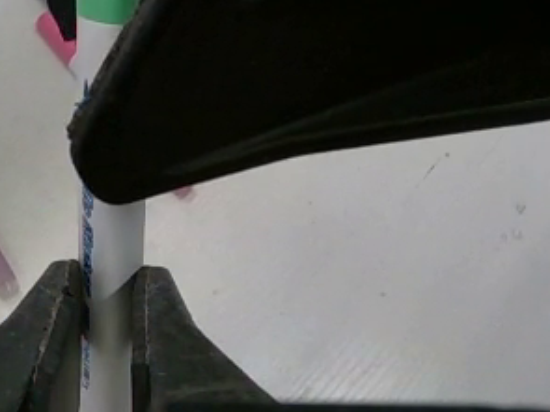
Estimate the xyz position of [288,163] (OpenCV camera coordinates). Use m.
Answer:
(0.006, -0.023, 0.395)

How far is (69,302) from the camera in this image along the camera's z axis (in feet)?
0.381

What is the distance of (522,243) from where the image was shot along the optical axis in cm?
41.8

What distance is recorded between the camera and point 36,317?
107 mm

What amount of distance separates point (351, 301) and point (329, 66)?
290 millimetres

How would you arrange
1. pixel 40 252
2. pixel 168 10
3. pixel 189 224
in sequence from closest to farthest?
pixel 168 10 < pixel 40 252 < pixel 189 224

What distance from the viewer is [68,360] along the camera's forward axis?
10.6cm

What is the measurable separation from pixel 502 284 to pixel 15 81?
0.903 feet

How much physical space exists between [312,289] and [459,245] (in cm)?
8.6

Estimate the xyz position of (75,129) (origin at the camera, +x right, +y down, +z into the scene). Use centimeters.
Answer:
(-2.8, -1.1, 10.2)

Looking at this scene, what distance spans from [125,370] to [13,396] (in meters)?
0.066

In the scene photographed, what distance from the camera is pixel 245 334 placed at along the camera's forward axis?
360 millimetres

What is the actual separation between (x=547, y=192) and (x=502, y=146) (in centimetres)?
3.4

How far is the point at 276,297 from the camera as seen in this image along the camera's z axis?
0.370 m

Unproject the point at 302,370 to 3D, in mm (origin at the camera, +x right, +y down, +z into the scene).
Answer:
(12, 79, 362)

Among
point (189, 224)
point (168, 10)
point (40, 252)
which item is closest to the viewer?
point (168, 10)

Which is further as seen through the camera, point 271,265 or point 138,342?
point 271,265

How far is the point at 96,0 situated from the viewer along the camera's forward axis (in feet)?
0.378

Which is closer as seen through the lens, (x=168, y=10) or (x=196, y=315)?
(x=168, y=10)

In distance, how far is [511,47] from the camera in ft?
0.334

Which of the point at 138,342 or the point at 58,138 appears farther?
the point at 58,138

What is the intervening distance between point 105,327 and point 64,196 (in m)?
0.231

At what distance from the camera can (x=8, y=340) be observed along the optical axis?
3.78 inches
